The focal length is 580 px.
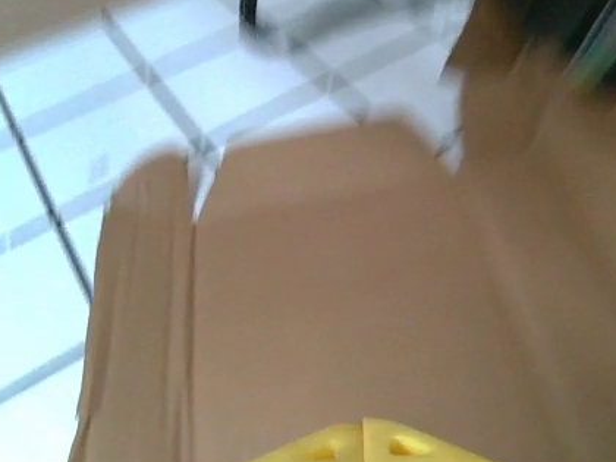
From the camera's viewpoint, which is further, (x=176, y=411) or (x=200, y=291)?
(x=200, y=291)

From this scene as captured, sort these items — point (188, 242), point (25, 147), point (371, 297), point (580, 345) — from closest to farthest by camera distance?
point (580, 345), point (371, 297), point (188, 242), point (25, 147)

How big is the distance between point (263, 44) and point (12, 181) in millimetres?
202

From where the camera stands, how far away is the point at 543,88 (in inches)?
14.75

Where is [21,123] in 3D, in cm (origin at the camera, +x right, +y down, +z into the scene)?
(-20.3, -7.6, 42.7)

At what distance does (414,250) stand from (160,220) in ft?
0.49

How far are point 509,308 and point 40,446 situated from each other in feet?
0.74

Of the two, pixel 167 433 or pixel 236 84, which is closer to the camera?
pixel 167 433

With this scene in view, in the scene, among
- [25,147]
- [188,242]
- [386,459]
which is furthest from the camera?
[25,147]

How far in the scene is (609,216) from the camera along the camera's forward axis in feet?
0.99

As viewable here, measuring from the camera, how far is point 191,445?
0.26m

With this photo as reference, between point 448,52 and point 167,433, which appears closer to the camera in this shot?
point 167,433

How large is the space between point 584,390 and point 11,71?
1.531ft

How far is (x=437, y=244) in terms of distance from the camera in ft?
1.01

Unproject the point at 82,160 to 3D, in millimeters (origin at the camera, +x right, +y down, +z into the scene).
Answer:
(-147, -46, 392)

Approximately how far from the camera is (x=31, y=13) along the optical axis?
1.678 feet

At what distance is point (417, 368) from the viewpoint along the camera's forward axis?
10.40 inches

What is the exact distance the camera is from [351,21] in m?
0.46

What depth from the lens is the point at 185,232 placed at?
338 mm

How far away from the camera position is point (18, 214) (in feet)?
1.21

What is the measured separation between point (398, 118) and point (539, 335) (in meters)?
0.17

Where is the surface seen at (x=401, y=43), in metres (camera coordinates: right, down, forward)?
(0.069, -0.139, 0.427)

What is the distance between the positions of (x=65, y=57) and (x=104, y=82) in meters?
0.06
